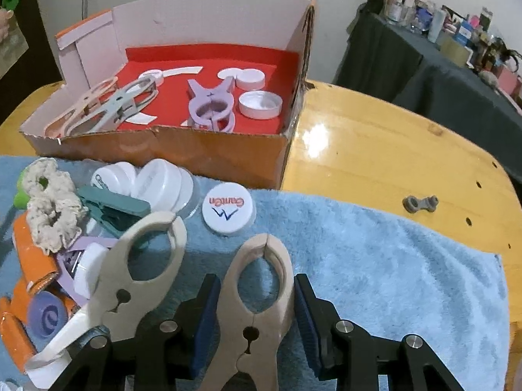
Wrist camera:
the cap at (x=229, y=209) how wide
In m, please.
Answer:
0.030
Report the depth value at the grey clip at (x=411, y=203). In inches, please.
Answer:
6.7
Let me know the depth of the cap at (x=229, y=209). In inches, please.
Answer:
5.3
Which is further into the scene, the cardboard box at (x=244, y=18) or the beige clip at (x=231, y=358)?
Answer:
cardboard box
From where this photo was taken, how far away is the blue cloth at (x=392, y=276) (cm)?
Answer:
13.3
